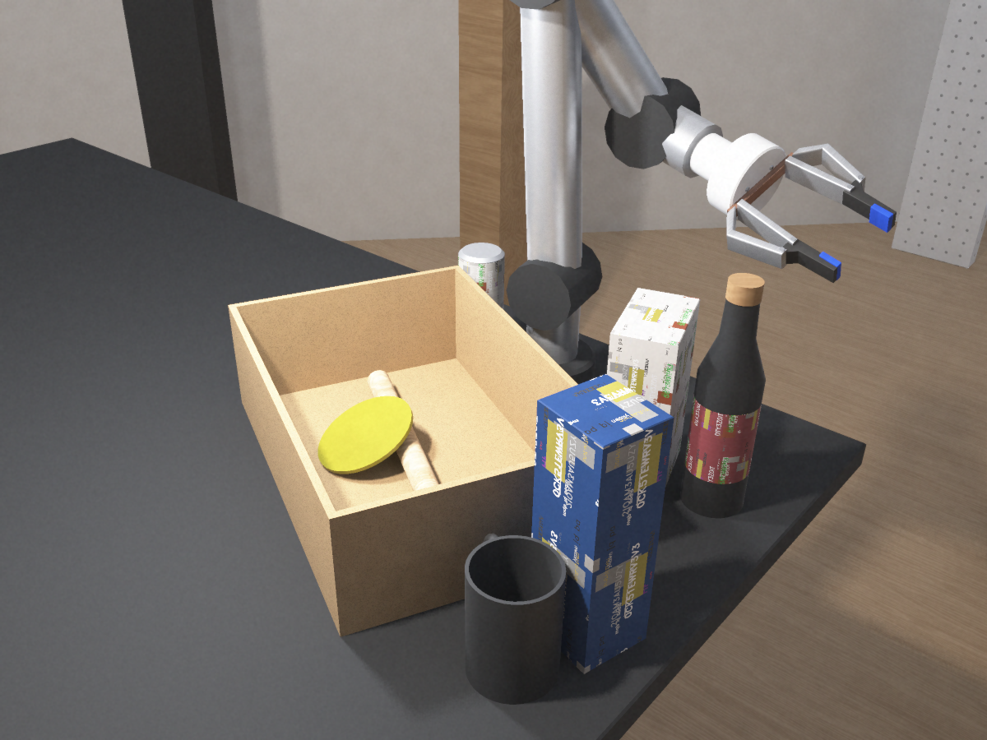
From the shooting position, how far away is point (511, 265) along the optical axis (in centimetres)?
231.5

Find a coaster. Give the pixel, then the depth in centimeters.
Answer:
(365,435), 96.3 centimeters

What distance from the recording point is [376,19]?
317.4 cm

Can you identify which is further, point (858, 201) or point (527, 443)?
point (527, 443)

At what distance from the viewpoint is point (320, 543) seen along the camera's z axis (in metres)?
0.764

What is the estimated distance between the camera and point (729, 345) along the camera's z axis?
0.826 m

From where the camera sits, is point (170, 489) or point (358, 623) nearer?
point (358, 623)

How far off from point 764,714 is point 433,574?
3.842 ft

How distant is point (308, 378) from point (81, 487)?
26.3cm

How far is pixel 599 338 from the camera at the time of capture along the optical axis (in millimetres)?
2926

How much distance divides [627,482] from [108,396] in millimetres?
664

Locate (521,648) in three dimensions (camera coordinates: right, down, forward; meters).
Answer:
(0.020, 0.197, 0.682)

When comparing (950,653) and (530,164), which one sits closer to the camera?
(530,164)

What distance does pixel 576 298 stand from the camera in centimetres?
101.8

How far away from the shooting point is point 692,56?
3.360 metres

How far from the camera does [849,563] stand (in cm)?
206.5

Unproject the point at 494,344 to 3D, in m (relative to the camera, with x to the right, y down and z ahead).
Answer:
(0.001, -0.027, 1.025)

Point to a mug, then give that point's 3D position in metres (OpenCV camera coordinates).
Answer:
(510,631), at (0.012, 0.183, 0.674)

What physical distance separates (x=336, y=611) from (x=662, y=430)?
298 millimetres
